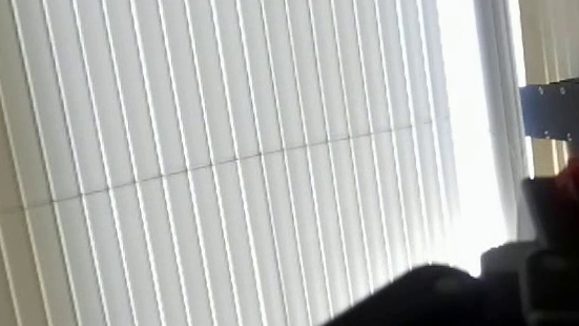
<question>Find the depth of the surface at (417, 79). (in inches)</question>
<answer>29.9 in</answer>
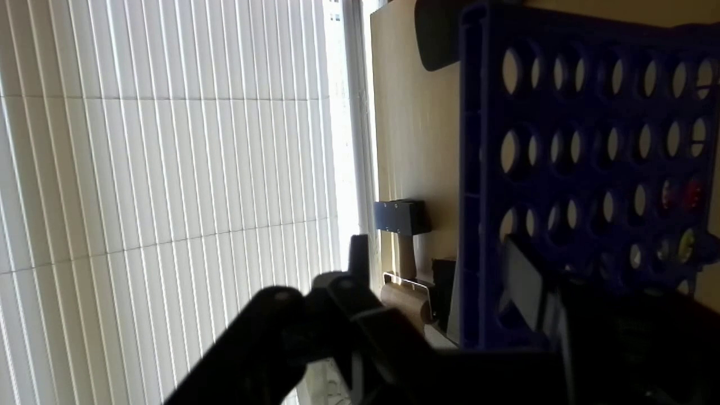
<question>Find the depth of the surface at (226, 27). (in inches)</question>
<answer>25.6 in</answer>
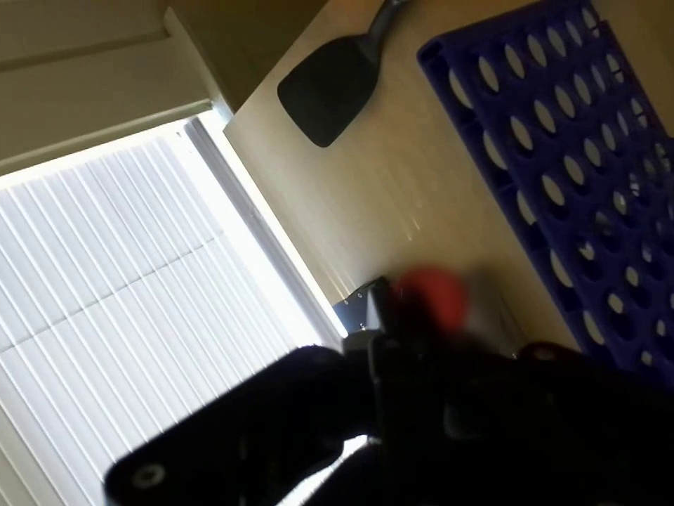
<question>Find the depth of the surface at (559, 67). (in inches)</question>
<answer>12.4 in</answer>
